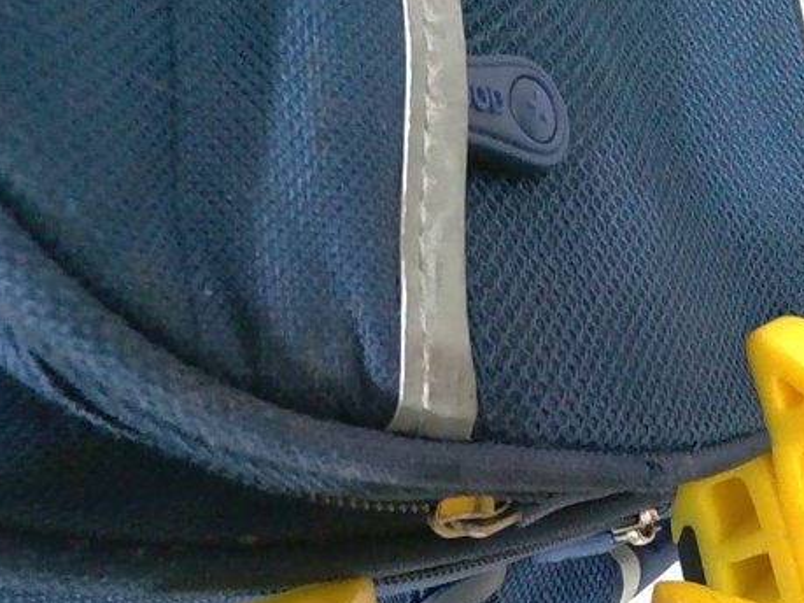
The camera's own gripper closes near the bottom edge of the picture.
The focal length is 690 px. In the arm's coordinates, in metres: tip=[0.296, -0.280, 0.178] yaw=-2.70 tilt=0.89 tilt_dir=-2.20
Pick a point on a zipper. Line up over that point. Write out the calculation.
Zipper: pixel (470, 516)
Going straight down, the gripper lands at: (471, 582)
Gap right in the image ≈ -0.005 m
Gap up in the image ≈ 0.012 m
Image right, in the arm's axes = (cos(yaw), sin(yaw)) = (cos(-2.70), sin(-2.70)) = (-0.904, -0.427)
Image up, in the arm's axes = (-sin(yaw), cos(yaw)) = (0.427, -0.904)
Move = gap right × image right + gap up × image up = -0.005 × (-0.904, -0.427) + 0.012 × (0.427, -0.904) = (0.010, -0.009) m
New position = tip + move = (0.296, -0.280) + (0.010, -0.009) = (0.306, -0.289) m
Length of the move = √(0.010² + (-0.009)²) = 0.013 m
Lined up before the move (within 0.02 m)? 0.013 < 0.02, so yes
